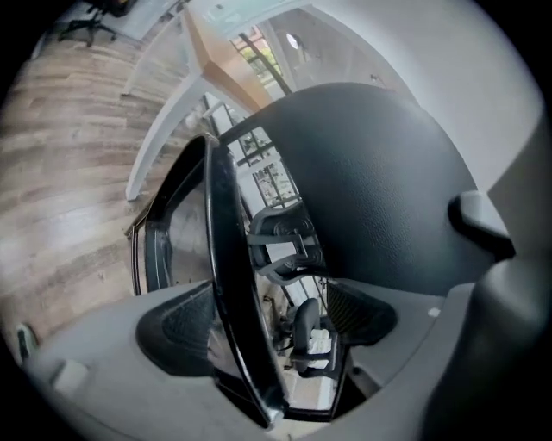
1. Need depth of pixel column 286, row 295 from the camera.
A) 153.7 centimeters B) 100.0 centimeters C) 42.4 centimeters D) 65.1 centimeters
A
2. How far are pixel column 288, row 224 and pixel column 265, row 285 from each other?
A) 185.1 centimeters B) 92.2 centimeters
B
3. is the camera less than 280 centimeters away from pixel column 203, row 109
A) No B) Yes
B
